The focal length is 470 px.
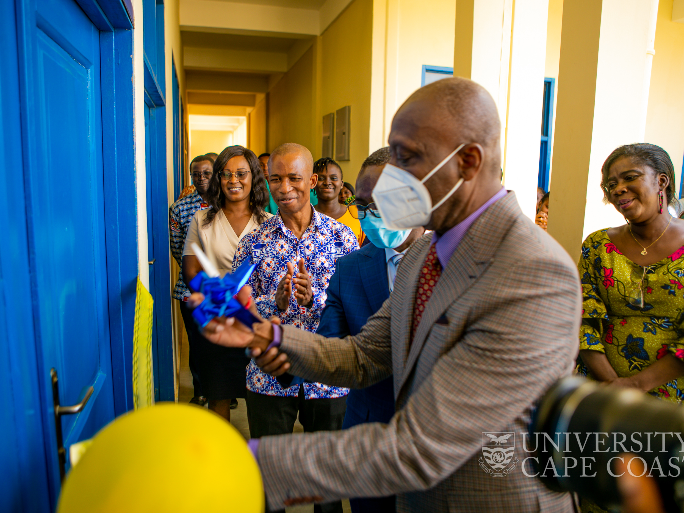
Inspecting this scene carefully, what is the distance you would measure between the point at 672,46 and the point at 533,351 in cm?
754

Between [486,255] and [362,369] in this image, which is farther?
[362,369]

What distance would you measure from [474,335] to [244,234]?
2286 millimetres

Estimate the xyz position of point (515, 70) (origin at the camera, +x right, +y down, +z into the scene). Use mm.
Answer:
(1457, -1566, 3970)

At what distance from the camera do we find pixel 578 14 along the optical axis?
8.77 feet

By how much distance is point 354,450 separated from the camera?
3.05 ft

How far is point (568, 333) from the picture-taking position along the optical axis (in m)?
0.99

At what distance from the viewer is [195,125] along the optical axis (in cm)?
2545

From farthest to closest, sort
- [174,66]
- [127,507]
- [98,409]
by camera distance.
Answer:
[174,66] > [98,409] > [127,507]

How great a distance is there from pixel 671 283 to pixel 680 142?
6221 millimetres

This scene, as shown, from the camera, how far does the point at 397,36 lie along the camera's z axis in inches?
219

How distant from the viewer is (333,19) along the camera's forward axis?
699 cm

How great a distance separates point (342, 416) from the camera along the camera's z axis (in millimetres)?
2320

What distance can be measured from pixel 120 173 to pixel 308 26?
6.95 m

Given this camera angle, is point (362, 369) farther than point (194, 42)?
No

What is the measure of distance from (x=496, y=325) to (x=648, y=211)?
140 centimetres

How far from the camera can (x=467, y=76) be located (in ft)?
12.5

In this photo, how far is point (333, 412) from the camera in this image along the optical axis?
227cm

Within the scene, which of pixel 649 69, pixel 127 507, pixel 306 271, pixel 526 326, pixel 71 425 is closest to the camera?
pixel 127 507

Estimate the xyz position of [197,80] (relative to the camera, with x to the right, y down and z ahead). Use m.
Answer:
(-3.79, -4.62, 12.36)

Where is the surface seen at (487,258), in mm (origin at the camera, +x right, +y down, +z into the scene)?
(329, 5, 1066)

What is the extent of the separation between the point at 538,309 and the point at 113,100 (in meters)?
1.57

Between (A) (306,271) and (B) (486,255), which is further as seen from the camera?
(A) (306,271)
